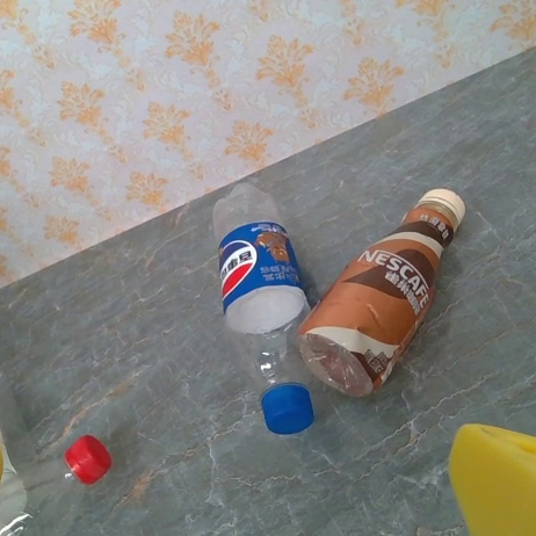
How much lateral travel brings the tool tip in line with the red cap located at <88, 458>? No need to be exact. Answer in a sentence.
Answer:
Compared with the fingertips, the red cap located at <88, 458> sits off to the side by 4 inches left.
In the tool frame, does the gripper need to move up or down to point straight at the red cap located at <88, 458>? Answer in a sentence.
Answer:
For pointing at the red cap located at <88, 458>, the required vertical shift in the end effector's frame is down.
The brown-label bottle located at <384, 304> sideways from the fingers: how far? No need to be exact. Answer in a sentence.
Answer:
Taken left-right from the claw, the brown-label bottle located at <384, 304> is located 4 inches right.
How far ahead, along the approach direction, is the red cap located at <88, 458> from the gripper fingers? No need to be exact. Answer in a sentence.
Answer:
Moving straight along its axis, the tool tip reaches the level of the red cap located at <88, 458> after 6 inches.
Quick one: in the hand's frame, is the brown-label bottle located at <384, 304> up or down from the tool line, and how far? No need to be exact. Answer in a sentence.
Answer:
The gripper's vertical error to the brown-label bottle located at <384, 304>, expressed in its own frame, is 2 inches down.
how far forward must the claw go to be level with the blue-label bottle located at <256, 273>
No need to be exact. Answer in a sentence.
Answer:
In the gripper's forward direction, the gap from the tips to the blue-label bottle located at <256, 273> measures 9 inches.
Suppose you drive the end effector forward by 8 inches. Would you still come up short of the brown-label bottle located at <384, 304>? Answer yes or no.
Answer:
No.
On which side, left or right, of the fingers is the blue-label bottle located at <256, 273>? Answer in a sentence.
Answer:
In this image, the blue-label bottle located at <256, 273> sits on the gripper's right.
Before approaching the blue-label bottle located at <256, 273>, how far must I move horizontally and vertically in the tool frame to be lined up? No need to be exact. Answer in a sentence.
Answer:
To center the blue-label bottle located at <256, 273> on the tool axis, the gripper moves 1 inch right and 3 inches down.
